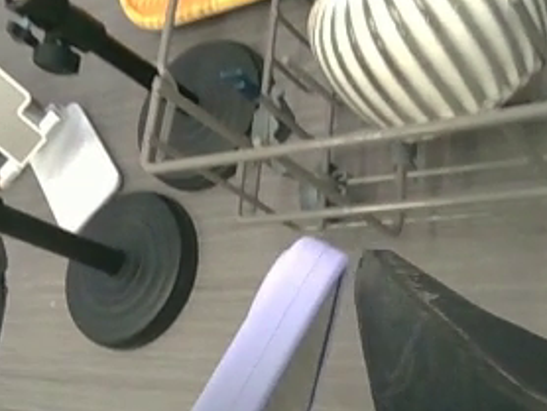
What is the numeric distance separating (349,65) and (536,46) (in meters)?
0.08

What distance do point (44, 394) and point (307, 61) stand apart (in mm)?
299

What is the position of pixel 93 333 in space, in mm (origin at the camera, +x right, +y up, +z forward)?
(-124, -87, 520)

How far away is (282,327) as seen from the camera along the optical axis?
189 mm

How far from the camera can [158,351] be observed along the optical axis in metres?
0.50

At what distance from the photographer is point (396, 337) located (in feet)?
0.42

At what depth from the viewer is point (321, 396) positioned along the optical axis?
42.8cm

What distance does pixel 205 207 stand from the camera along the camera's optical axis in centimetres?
51.9

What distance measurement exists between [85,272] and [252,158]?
28.1cm

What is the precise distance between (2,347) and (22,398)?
1.98 inches

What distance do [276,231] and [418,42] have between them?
19.7cm

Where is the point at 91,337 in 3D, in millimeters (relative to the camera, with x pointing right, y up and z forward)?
(-125, -90, 521)

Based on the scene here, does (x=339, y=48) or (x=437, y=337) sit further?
(x=339, y=48)

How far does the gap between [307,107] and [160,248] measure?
0.13m

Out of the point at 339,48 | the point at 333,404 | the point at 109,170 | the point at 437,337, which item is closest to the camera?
the point at 437,337

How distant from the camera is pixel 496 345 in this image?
0.323 feet

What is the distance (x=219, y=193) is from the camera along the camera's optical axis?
0.52 m

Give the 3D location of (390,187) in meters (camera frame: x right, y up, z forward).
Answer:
(0.065, 0.010, 0.445)

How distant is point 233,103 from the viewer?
51.2 cm

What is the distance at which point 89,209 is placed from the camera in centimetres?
57.0

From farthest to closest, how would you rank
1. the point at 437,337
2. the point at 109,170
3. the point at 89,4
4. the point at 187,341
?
the point at 89,4 > the point at 109,170 > the point at 187,341 > the point at 437,337

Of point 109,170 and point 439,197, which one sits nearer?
point 439,197

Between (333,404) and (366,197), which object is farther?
(366,197)
